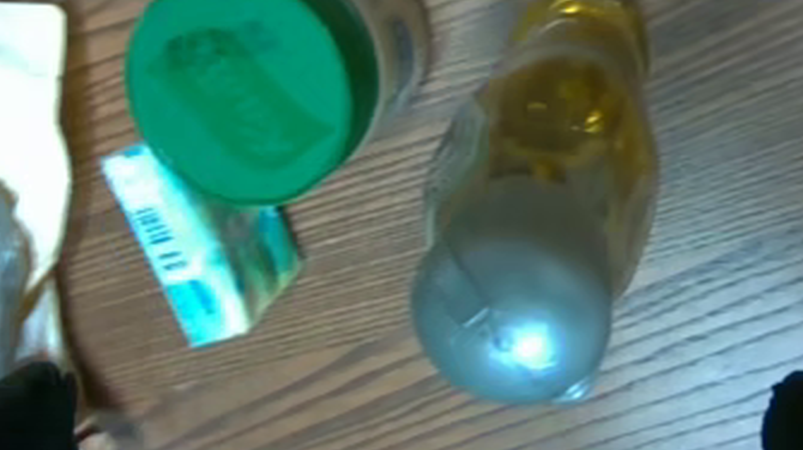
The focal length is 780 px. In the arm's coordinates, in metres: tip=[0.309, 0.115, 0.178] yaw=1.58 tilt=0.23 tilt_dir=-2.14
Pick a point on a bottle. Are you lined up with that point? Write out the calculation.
Bottle: at (542, 171)
Going straight down, the gripper lands at: (471, 314)
Offset right in the image ≈ 0.008 m
Offset up in the image ≈ 0.015 m
Image right, in the arm's axes = (cos(yaw), sin(yaw)) = (cos(1.58), sin(1.58)) = (-0.009, 1.000)
Image up, in the arm's axes = (-sin(yaw), cos(yaw)) = (-1.000, -0.009)
Move = offset right × image right + offset up × image up = 0.008 × (-0.009, 1.000) + 0.015 × (-1.000, -0.009) = (-0.015, 0.008) m
Goal = tip + move = (0.309, 0.115) + (-0.015, 0.008) = (0.294, 0.123) m
Distance to move = √((-0.015)² + 0.008²) = 0.017 m
Lined up (within 0.02 m)? 0.017 < 0.02, so yes
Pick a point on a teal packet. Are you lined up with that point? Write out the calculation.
Teal packet: at (219, 247)
Going straight down, the gripper lands at: (471, 314)
Offset right in the image ≈ -0.109 m
Offset up in the image ≈ -0.060 m (measured in the arm's xy plane; from this camera angle, the point appears above the landing spot)
Image right, in the arm's axes = (cos(yaw), sin(yaw)) = (cos(1.58), sin(1.58)) = (-0.009, 1.000)
Image up, in the arm's axes = (-sin(yaw), cos(yaw)) = (-1.000, -0.009)
Move = offset right × image right + offset up × image up = -0.109 × (-0.009, 1.000) + (-0.060) × (-1.000, -0.009) = (0.061, -0.108) m
Goal = tip + move = (0.309, 0.115) + (0.061, -0.108) = (0.370, 0.007) m
Distance to move = √(0.061² + (-0.108)²) = 0.124 m
Lined up (within 0.02 m)? 0.124 ≥ 0.02, so no
